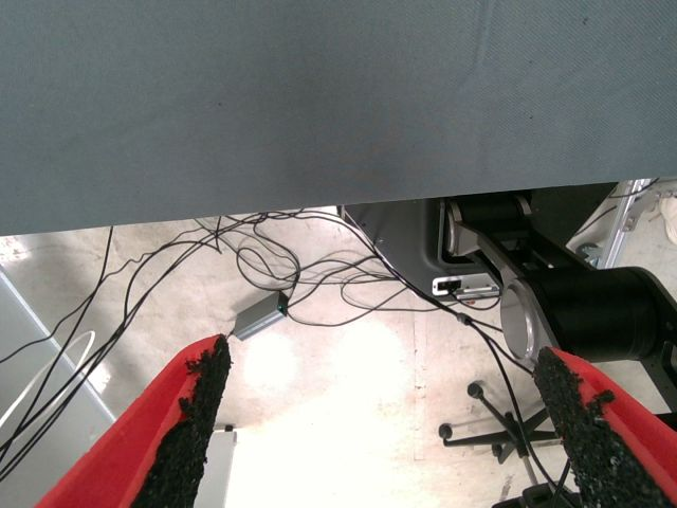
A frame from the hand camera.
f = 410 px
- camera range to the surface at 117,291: 140.3 centimeters
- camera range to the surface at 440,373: 175.7 centimeters
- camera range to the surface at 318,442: 205.7 centimeters
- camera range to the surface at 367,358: 167.9 centimeters
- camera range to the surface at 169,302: 147.1 centimeters
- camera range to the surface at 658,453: 6.4 centimeters
